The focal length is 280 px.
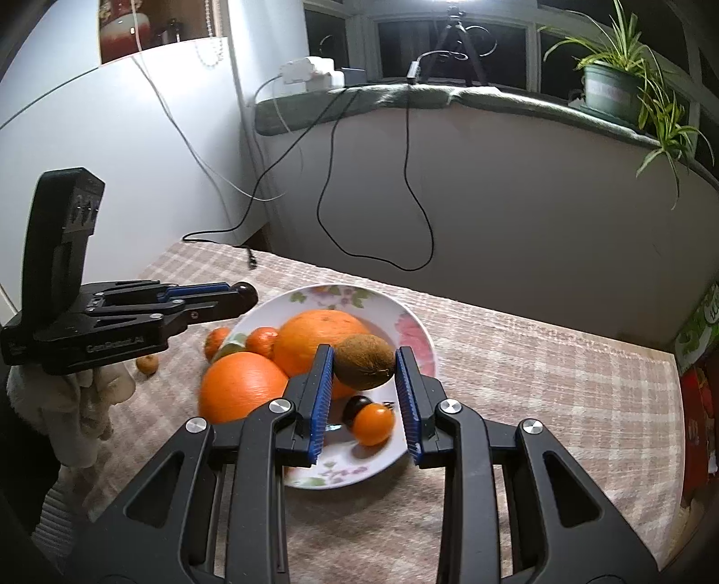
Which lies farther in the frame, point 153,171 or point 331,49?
point 331,49

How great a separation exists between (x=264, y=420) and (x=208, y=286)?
14.9 cm

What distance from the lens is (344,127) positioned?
45.7cm

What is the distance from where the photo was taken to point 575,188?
0.34 metres

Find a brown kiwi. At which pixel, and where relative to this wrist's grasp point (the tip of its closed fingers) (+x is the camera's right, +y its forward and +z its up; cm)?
(364, 361), offset (0.0, -1.4, 0.3)

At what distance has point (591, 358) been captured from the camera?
0.645ft

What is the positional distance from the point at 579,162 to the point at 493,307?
0.38m

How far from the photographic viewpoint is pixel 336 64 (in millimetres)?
880

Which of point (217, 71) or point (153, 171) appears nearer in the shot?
point (153, 171)

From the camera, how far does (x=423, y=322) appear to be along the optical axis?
0.26 m

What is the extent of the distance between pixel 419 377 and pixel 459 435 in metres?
0.03

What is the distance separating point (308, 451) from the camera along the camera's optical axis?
6.7 centimetres

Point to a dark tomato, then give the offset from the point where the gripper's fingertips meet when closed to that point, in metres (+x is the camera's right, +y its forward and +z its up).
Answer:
(354, 406), offset (-0.005, 0.050, -0.049)

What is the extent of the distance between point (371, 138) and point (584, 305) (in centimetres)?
57.5

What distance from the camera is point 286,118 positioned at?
0.48 meters

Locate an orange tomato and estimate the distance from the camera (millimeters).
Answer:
[372, 423], 155 millimeters

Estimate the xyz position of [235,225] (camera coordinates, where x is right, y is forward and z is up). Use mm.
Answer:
(-307, 618, 142)

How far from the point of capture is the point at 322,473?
0.14 metres

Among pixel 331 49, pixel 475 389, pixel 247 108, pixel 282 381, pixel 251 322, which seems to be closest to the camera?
pixel 282 381

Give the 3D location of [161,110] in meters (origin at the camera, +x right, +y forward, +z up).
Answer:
(-0.376, 0.339, 0.326)
